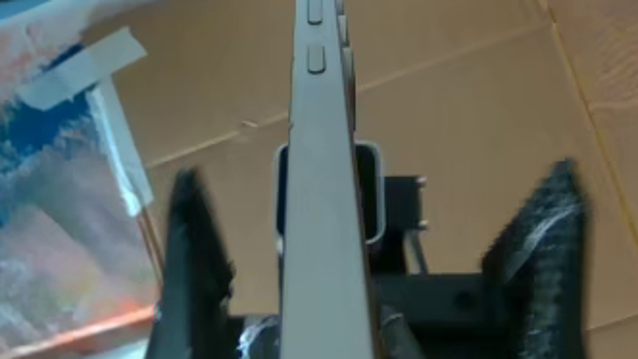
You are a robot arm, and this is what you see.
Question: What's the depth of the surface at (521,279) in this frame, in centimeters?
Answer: 17.0

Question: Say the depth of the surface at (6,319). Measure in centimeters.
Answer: 86.7

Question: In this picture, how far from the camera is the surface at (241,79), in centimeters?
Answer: 81.4

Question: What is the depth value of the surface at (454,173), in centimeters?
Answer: 78.8

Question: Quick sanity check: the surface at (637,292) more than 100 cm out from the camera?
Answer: Nope.

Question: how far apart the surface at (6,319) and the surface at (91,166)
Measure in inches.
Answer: 9.6

